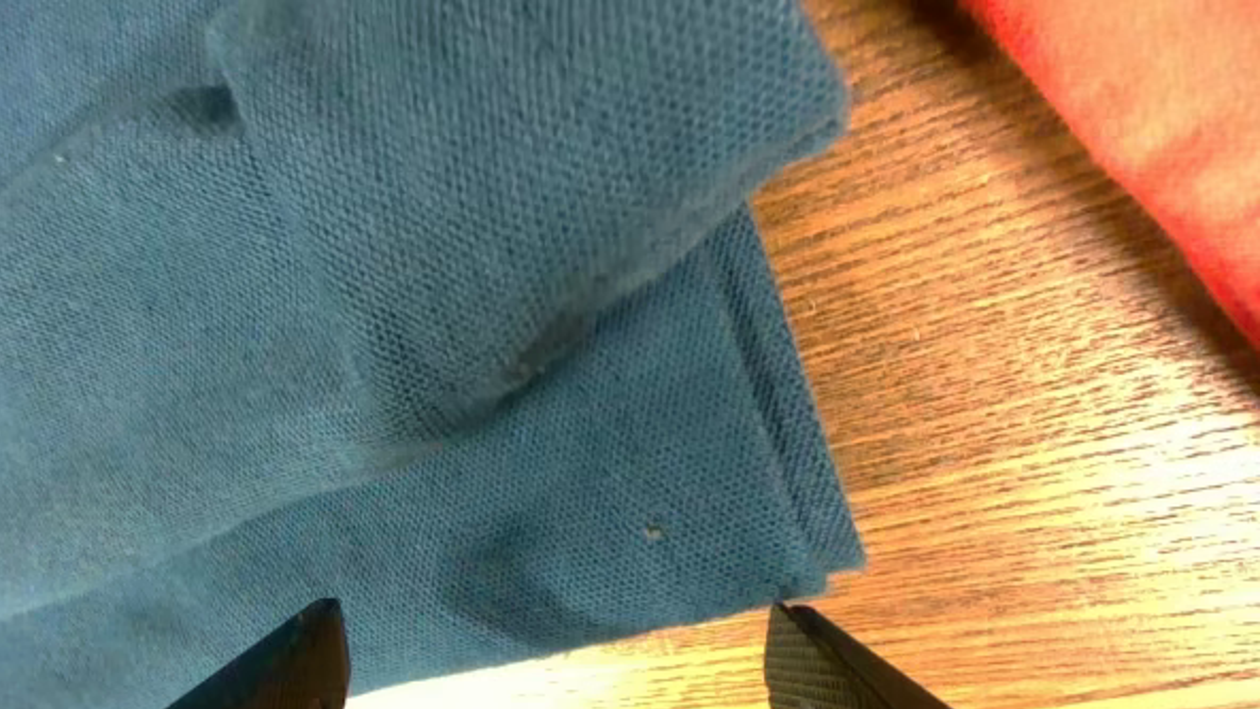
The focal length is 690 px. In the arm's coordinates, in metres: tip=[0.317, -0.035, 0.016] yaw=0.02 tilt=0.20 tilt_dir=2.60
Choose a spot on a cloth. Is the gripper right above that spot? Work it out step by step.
Cloth: at (1139, 64)
Where the gripper would land: (586, 576)
Error right in the picture ≈ 0.058 m
Error up in the picture ≈ 0.072 m
Picture right, in the arm's axes = (cos(yaw), sin(yaw)) = (cos(0.02), sin(0.02)) = (1.000, 0.020)
Picture up, in the arm's axes = (-sin(yaw), cos(yaw)) = (-0.020, 1.000)
Move = error right · picture right + error up · picture up = 0.058 · (1.000, 0.020) + 0.072 · (-0.020, 1.000) = (0.057, 0.073) m
Goal = tip + move = (0.317, -0.035) + (0.057, 0.073) = (0.374, 0.038) m
Distance to move = √(0.057² + 0.073²) = 0.093 m
Lined up (within 0.02 m)? 0.093 ≥ 0.02, so no
